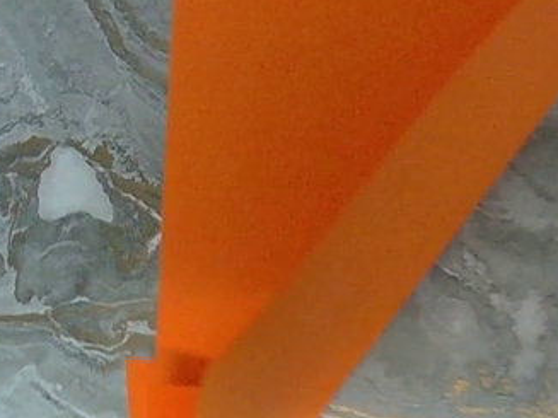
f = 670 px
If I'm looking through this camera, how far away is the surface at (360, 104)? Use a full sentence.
From where the picture was taken, the surface at (360, 104) is about 13.2 cm away.
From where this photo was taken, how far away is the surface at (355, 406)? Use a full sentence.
The picture puts the surface at (355, 406) at a depth of 13.9 cm.
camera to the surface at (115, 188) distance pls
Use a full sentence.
The camera depth at the surface at (115, 188) is 15.3 cm.
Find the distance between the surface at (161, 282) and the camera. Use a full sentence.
The surface at (161, 282) is at a depth of 15.0 cm.
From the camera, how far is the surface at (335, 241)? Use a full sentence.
The distance between the lens and the surface at (335, 241) is 13.6 cm.
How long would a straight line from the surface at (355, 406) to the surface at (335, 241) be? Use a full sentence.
Measured point to point, the surface at (355, 406) and the surface at (335, 241) are 3.6 cm apart.
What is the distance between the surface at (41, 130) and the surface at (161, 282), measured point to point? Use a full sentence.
Between the surface at (41, 130) and the surface at (161, 282), the distance is 4.7 cm.
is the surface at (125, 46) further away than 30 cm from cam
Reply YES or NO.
NO
